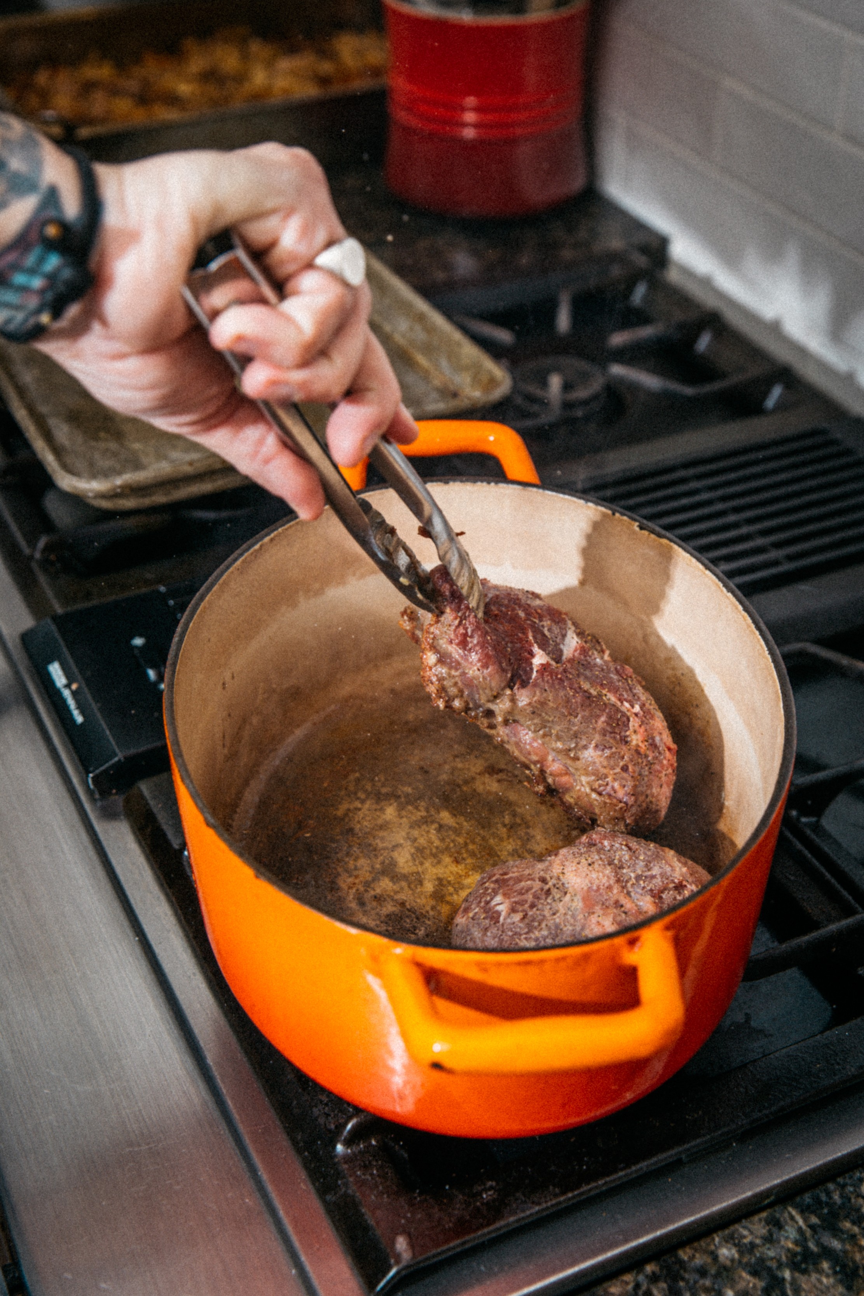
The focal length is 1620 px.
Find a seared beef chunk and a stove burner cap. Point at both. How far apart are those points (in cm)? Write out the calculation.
Seared beef chunk: pixel (551, 701), depth ≈ 72.1 cm
Stove burner cap: pixel (560, 385), depth ≈ 102.3 cm
Difference across the image ≈ 19.1 cm
Depth difference = 102.3 − 72.1 = 30.2 cm
Distance = √(difference across the image² + depth difference²) = √(19.1² + 30.2²) = 35.7 cm
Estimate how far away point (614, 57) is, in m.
1.219
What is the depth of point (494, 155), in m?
1.156
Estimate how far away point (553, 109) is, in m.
1.149
